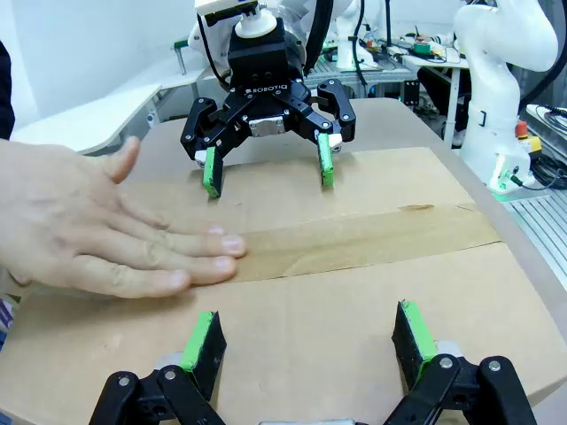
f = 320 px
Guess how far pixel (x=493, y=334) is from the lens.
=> 124 mm.
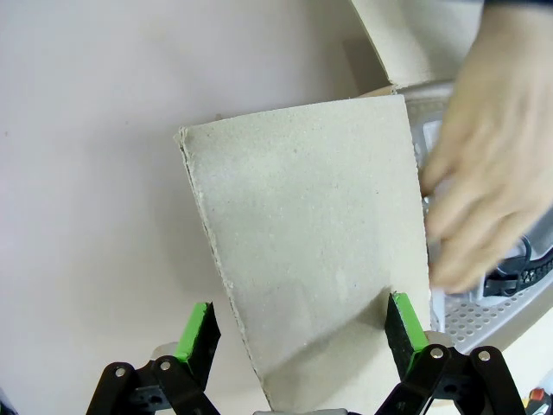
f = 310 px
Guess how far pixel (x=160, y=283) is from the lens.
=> 243 mm.
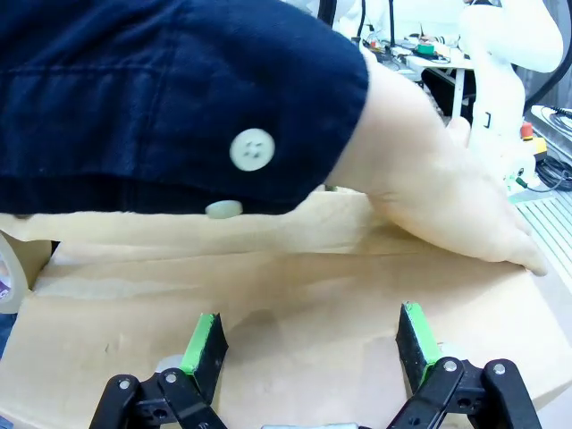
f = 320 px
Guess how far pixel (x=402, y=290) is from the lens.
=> 224 mm.
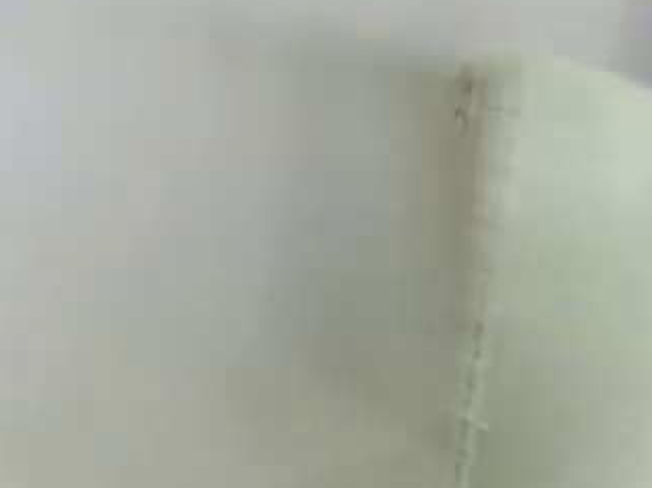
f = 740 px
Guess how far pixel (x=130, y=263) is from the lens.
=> 282 mm.
